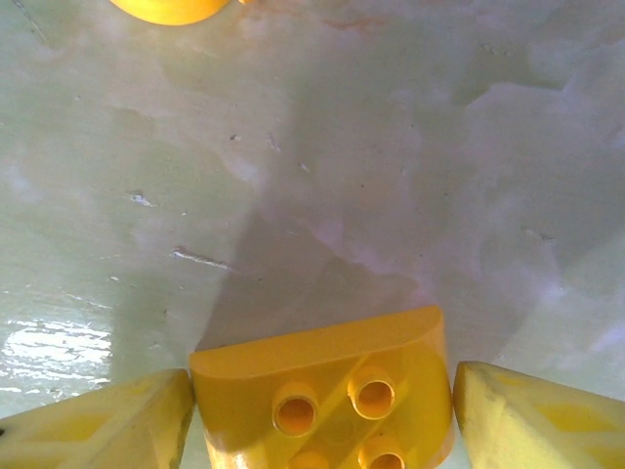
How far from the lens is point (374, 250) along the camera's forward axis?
0.097 meters

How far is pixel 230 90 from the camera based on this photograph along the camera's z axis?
0.088m

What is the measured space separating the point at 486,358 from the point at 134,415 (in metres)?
0.087

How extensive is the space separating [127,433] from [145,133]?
6.2 cm

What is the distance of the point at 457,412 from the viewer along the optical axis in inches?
3.62

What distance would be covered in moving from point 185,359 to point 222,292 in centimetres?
1.9

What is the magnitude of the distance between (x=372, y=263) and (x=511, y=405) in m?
0.043

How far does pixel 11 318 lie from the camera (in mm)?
88

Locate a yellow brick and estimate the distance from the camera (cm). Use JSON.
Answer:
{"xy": [323, 381], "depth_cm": 7.7}

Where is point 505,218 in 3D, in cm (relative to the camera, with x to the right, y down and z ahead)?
(5.0, -0.4, 10.0)

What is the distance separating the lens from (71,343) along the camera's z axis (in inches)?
3.56

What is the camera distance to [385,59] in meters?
0.091

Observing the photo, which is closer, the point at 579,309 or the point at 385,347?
the point at 385,347

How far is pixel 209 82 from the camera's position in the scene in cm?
8.7

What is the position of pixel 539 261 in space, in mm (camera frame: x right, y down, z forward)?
(61, 7, 102)

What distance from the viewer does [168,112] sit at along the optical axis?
3.43 inches
